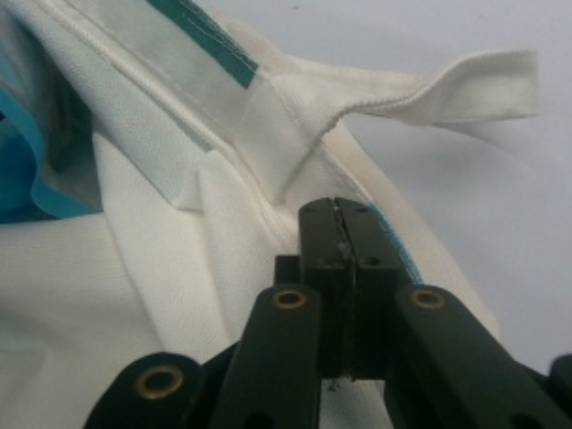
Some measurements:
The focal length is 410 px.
(1) which one closer to camera, point (335, 217) or point (529, 288)?
Solution: Point (335, 217)
(2) Say the depth of point (396, 307).
Solution: 70 mm
(3) I want to know how far point (34, 320) is from the camera.
Solution: 136 mm
(4) Point (130, 209): more than 80 mm from the lens or not?
Solution: Yes
(5) which is nearer, point (303, 362) or point (228, 142)
Solution: Point (303, 362)
(6) Now find how far point (228, 142) is from point (396, 307).
Solution: 94 mm
(7) If I drew a straight line from point (130, 209) to point (529, 288), how long would it be?
Solution: 148 mm
(8) From point (34, 320), how far is point (335, 217)?
Solution: 105 mm
